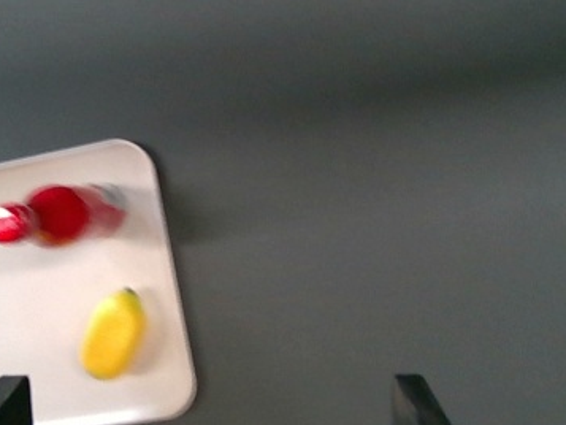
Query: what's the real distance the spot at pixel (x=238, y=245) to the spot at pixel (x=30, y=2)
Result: approximately 31.2 centimeters
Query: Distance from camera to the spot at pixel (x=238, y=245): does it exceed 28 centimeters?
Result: yep
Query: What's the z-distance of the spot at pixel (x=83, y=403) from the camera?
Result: approximately 58.3 centimeters
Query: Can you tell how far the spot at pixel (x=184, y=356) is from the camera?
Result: approximately 57.7 centimeters
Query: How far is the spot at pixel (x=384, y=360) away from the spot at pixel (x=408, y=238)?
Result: approximately 11.4 centimeters
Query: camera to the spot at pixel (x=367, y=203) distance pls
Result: approximately 56.8 centimeters
